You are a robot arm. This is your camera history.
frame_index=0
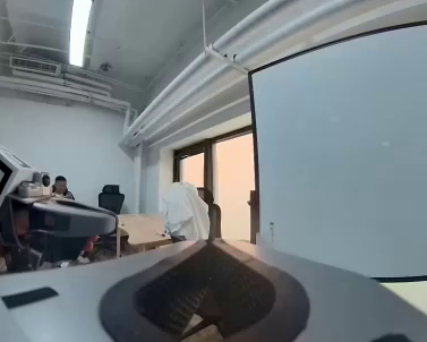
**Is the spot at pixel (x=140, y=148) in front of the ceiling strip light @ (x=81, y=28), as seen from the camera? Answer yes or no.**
No.

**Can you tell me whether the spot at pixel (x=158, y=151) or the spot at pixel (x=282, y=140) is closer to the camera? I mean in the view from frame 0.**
The spot at pixel (x=282, y=140).

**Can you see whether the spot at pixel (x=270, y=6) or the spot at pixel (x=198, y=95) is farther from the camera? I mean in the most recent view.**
The spot at pixel (x=198, y=95).

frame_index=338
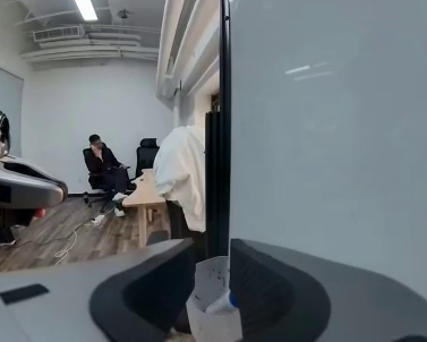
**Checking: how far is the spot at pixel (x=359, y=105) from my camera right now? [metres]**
About 0.07 m.

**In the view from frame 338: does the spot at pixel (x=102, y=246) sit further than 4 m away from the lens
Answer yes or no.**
No.

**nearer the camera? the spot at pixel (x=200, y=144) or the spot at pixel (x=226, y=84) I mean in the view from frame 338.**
The spot at pixel (x=226, y=84).

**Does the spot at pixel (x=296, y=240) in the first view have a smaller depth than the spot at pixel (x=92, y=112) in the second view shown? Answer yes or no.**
Yes.

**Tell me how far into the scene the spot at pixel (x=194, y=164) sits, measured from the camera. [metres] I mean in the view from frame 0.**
About 2.52 m.

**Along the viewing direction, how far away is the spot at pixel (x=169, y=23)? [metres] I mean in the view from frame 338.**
About 0.98 m.

